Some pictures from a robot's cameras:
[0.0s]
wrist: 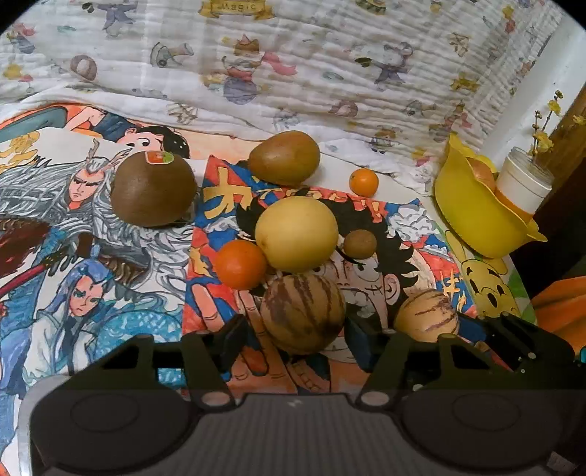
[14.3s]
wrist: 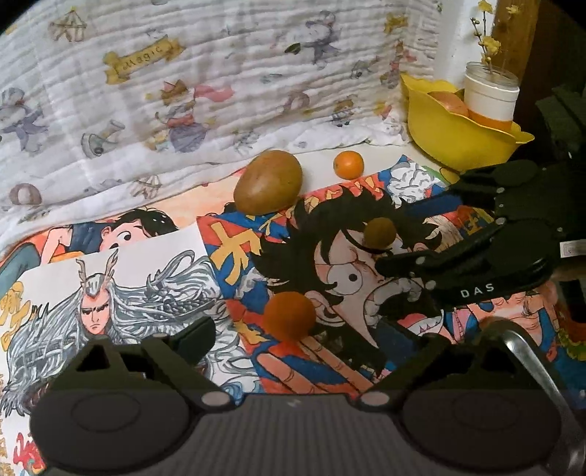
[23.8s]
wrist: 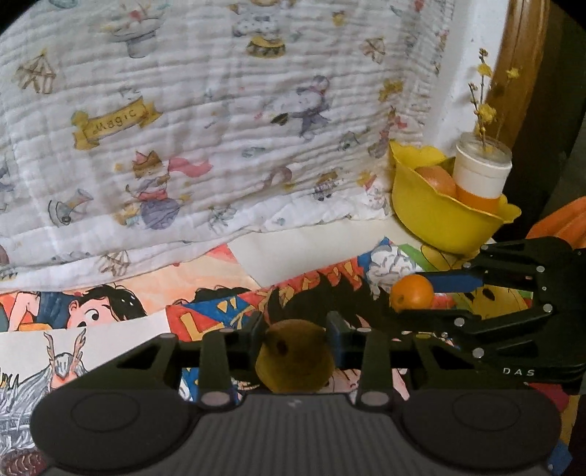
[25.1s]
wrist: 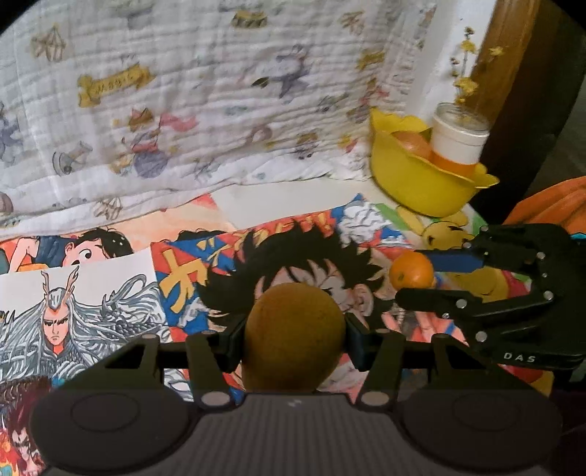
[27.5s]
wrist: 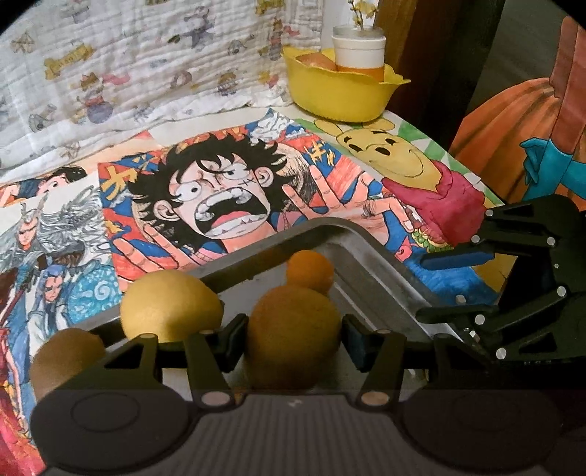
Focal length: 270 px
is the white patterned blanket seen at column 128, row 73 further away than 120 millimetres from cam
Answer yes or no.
Yes
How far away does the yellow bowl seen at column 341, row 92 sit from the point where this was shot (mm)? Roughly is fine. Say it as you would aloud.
Three hundred forty millimetres
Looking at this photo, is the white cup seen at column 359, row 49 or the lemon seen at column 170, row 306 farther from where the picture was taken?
The white cup
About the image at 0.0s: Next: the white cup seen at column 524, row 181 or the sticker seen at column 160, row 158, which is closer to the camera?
The sticker
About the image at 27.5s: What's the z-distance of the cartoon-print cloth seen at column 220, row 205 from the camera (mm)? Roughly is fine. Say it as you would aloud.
Two hundred fifty-three millimetres
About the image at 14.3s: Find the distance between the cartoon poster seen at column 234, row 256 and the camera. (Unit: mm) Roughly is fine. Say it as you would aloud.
Two hundred fifteen millimetres
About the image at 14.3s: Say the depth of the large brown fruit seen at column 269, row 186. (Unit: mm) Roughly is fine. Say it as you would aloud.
Two hundred twenty-six millimetres
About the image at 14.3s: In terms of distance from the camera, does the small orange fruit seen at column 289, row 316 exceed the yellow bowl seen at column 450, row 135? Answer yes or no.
No
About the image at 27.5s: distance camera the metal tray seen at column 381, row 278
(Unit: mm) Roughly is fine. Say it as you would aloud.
Two hundred eighteen millimetres
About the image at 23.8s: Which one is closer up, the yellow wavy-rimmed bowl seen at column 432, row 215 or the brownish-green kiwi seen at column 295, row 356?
The brownish-green kiwi
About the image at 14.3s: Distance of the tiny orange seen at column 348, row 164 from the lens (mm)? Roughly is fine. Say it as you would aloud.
Two hundred eighty-five millimetres
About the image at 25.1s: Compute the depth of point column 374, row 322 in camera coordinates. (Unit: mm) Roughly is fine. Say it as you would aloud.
Two hundred forty-two millimetres
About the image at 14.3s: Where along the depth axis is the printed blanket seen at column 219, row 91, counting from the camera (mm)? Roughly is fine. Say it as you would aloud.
Two hundred twenty-one millimetres
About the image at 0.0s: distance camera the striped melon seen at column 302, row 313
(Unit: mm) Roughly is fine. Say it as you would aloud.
One hundred forty-two millimetres
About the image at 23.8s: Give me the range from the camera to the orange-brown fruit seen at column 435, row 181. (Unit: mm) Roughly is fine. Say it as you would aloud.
Two hundred ninety-nine millimetres
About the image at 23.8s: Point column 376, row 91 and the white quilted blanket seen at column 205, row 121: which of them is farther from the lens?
Point column 376, row 91
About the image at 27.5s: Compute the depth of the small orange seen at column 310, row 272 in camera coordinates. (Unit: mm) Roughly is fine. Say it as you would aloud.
One hundred eighty-six millimetres
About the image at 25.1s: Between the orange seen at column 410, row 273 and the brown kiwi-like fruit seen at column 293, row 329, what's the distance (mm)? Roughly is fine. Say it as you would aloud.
One hundred two millimetres
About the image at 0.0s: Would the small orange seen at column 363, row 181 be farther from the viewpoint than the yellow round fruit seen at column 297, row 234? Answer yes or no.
Yes
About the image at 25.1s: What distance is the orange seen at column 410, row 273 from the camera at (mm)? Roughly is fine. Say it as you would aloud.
One hundred seventy-nine millimetres
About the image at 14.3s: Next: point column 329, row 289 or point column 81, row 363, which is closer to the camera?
Point column 81, row 363
